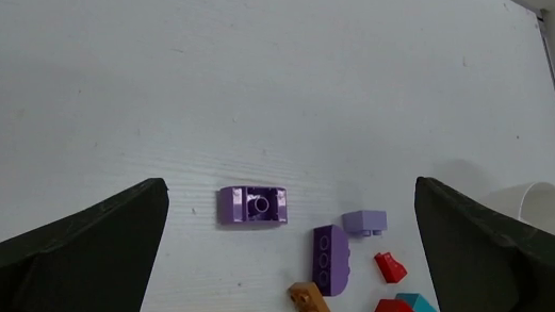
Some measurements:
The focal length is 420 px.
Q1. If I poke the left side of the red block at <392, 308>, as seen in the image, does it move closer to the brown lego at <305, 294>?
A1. no

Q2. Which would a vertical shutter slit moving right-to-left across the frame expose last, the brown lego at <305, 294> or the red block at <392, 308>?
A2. the brown lego

